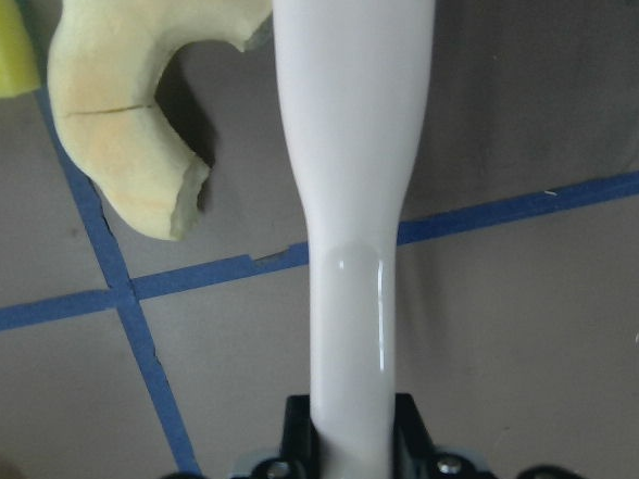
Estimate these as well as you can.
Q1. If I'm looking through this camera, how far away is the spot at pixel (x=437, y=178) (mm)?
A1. 199 mm

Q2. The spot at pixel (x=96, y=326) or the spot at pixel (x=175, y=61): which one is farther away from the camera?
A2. the spot at pixel (x=96, y=326)

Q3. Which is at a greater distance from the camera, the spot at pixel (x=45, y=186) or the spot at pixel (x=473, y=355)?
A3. the spot at pixel (x=473, y=355)

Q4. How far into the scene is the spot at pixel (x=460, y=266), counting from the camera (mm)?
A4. 212 mm

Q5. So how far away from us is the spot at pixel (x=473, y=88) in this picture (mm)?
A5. 188 mm

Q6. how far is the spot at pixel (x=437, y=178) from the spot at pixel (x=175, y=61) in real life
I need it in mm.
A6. 107 mm

